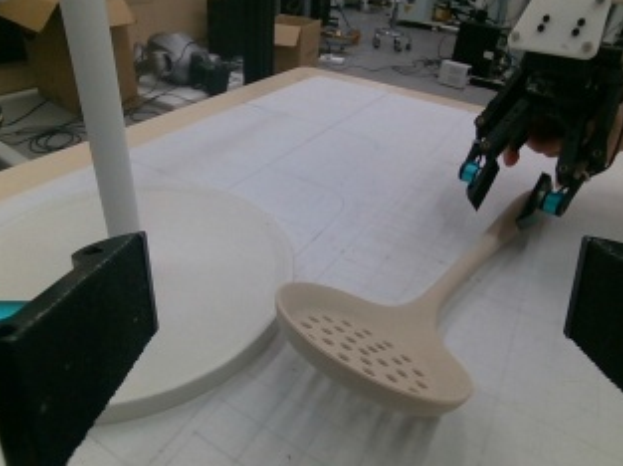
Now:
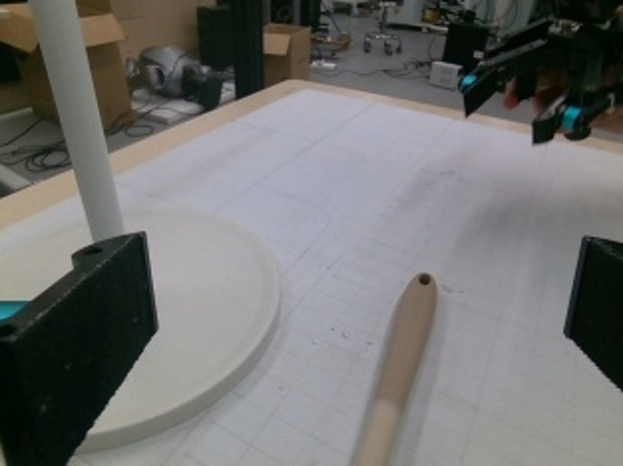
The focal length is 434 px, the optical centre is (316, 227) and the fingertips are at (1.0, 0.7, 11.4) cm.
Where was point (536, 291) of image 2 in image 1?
[556, 284]
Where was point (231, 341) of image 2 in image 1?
[243, 320]
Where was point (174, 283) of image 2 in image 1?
[185, 261]
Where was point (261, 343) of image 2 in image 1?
[273, 324]
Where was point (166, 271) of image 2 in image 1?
[177, 249]
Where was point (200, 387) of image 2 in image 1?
[210, 364]
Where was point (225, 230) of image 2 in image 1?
[238, 209]
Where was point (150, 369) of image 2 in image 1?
[159, 345]
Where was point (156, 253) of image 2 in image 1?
[166, 229]
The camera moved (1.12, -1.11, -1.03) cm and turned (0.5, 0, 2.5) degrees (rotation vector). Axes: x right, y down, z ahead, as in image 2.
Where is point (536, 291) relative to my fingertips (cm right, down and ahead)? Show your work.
Same point in image 1: (556, 284)
Lens distortion: small
Without the rotation = (556, 284) rotated by (-0.5, 0, -2.5) degrees = (559, 277)
Shift in x = 559 - 536 = 23 px
Pixels from centre = 559 - 316 = 243 px
Depth = (focal length · move right - pixels from centre · move ahead) / shift = (434 · 1.12 - 243 · (-1.03)) / 23 = (486.08 - (-250.29)) / 23 = 736.37 / 23 = 32.0 cm
Right of the camera = (x - centre x) · depth / focal length = (536 - 316) · 32.0 / 434 = 16.2 cm
Down from the camera = (y - centre y) · depth / focal length = (291 - 227) · 32.0 / 434 = 4.7 cm
Offset = (right, down, depth) - fingertips = (16.2, 4.7, 32.0) - (1.0, 0.7, 11.4) = (15.2, 4.0, 20.6) cm
Is that point where the fingertips would close? no
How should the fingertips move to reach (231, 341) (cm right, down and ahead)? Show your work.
Same point in image 1: (243, 320)
Lens distortion: small
Without the rotation = (243, 320) rotated by (-0.5, 0, -2.5) degrees = (247, 327)
Shift in x = 247 - 231 = 16 px
Pixels from centre = 247 - 316 = -69 px
Depth = (focal length · move right - pixels from centre · move ahead) / shift = (434 · 1.12 - (-69) · (-1.03)) / 16 = (486.08 - 71.07) / 16 = 415.01 / 16 = 25.9 cm
Right of the camera = (x - centre x) · depth / focal length = (231 - 316) · 25.9 / 434 = -5.1 cm
Down from the camera = (y - centre y) · depth / focal length = (341 - 227) · 25.9 / 434 = 6.8 cm
Offset = (right, down, depth) - fingertips = (-5.1, 6.8, 25.9) - (1.0, 0.7, 11.4) = (-6.1, 6.1, 14.5) cm
Is that point where the fingertips would close? no
